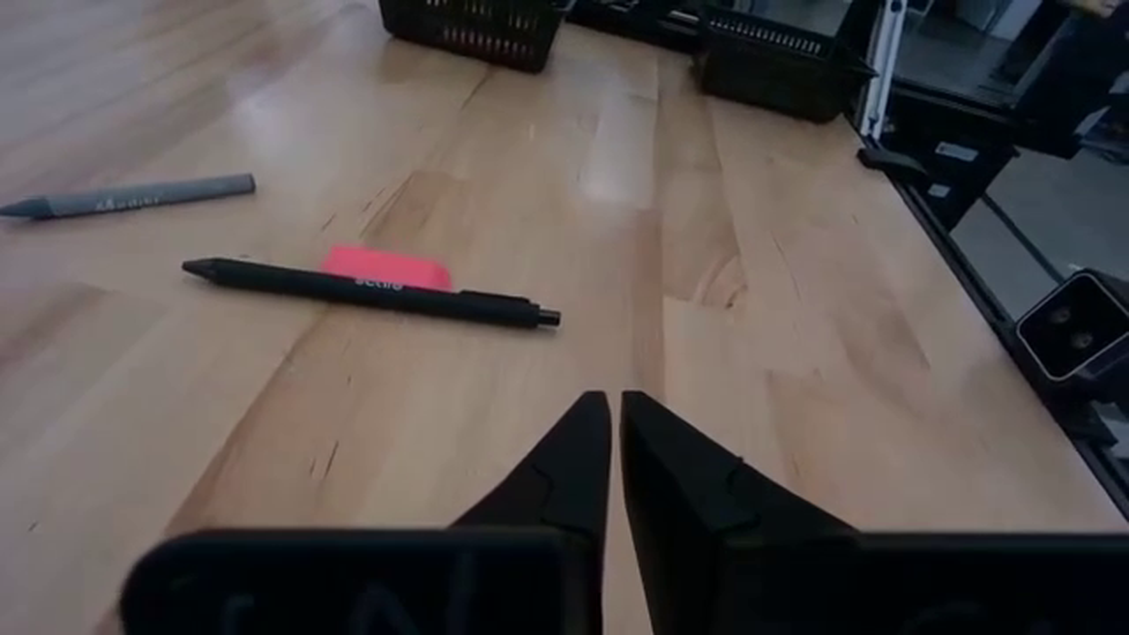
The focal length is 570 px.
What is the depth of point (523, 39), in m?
0.442
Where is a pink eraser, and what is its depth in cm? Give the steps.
Location: (390, 267)
Opposite edges: (325, 259), (450, 275)
Span in pixels = sqrt((450 - 325)^2 + (275 - 259)^2) = 126 px
True span ≈ 5.1 cm
Distance = focal length * true span / span in pixels = 570 * 5.1 / 126 = 23.1 cm
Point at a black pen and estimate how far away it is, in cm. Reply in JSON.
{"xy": [367, 293], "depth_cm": 22.6}
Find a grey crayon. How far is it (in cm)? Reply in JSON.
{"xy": [122, 196], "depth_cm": 24.0}
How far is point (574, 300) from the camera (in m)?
0.261
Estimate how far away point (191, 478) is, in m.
0.163
